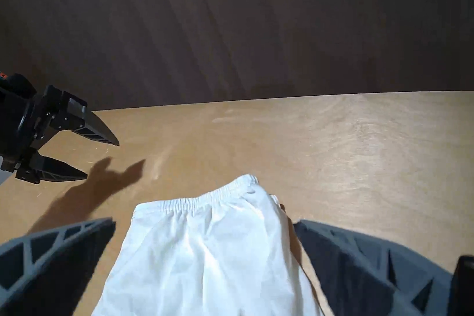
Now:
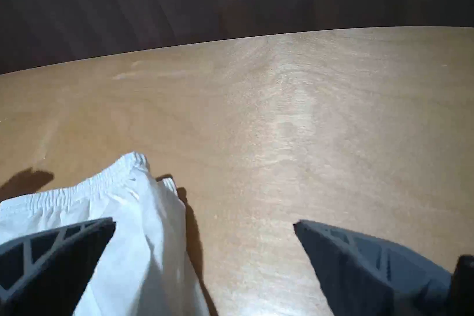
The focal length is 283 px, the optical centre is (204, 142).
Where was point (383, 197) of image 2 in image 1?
[434, 213]
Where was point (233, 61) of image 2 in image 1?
[316, 113]
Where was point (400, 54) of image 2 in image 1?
[449, 113]
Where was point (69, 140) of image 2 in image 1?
[179, 166]
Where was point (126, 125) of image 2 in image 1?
[228, 157]
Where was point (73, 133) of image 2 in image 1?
[182, 160]
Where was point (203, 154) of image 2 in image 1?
[296, 181]
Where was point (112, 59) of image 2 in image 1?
[209, 106]
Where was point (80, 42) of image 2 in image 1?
[156, 88]
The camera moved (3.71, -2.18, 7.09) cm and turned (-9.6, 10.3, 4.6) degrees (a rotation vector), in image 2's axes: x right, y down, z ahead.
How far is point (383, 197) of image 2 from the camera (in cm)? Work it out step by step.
Same point in image 1: (434, 213)
Lens distortion: too large to triangulate
Estimated depth ≈ 13.0 cm
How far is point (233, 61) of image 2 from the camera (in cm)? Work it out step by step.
Same point in image 1: (316, 113)
Lens distortion: small
Without the rotation = (316, 113) rotated by (9.6, -10.3, -4.6) degrees = (259, 60)
Shift in x = 259 − 233 = 26 px
Pixels from centre = 259 − 204 = 55 px
Depth = (focal length × move right − pixels from centre × move ahead) ÷ shift = (283 × 3.71 − 55 × 7.09) ÷ 26 = (1049.93 − 389.95) ÷ 26 = 659.98 ÷ 26 = 25.4 cm
